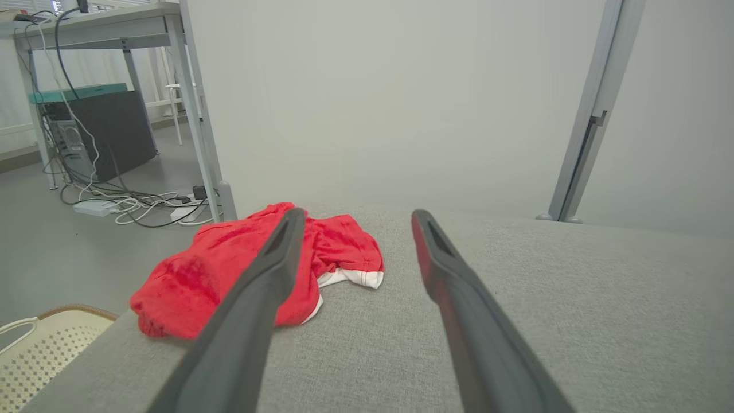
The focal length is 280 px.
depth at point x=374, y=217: 454mm
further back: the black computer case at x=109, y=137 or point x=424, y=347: The black computer case at x=109, y=137
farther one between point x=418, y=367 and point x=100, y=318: Point x=100, y=318
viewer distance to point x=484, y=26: 584mm
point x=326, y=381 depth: 215mm
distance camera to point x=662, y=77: 541mm
